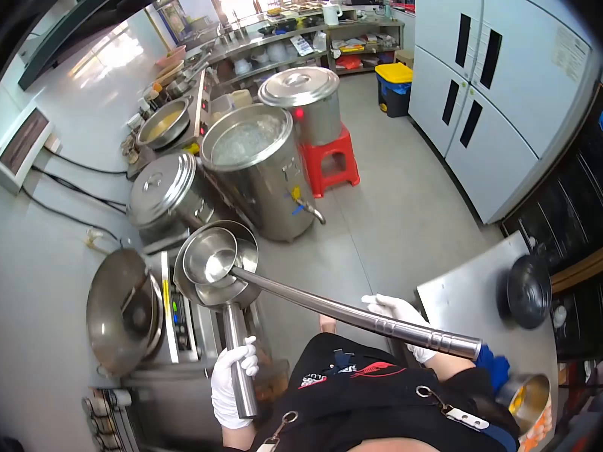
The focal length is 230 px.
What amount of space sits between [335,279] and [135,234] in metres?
1.166

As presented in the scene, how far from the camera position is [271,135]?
1018 millimetres

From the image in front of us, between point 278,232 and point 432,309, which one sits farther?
point 278,232

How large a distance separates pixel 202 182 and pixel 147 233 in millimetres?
345

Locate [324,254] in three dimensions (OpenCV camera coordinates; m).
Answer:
(0.151, 0.186, 1.498)

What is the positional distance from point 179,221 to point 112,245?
0.344 meters

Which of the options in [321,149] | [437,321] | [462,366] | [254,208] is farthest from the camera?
[321,149]

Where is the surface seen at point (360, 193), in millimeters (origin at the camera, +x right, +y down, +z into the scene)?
(427, -240, 1645)

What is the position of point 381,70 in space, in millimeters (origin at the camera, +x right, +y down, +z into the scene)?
(700, -1359, 1599)

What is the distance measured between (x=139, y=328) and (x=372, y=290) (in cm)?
125.7

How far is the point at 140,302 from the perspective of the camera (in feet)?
2.227

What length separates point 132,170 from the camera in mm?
1112

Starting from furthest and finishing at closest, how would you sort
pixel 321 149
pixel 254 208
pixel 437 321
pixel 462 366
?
pixel 321 149 > pixel 254 208 > pixel 437 321 > pixel 462 366

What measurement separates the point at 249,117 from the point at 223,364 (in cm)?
109.6

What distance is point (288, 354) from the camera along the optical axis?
1207 mm

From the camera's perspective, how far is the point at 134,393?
1.800 feet

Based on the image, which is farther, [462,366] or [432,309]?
[432,309]

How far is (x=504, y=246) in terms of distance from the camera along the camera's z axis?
0.575 meters

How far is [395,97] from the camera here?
168.0cm

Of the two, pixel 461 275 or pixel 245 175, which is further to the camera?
pixel 245 175

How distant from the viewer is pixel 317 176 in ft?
5.245

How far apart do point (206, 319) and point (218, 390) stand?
0.570m

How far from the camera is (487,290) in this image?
524mm
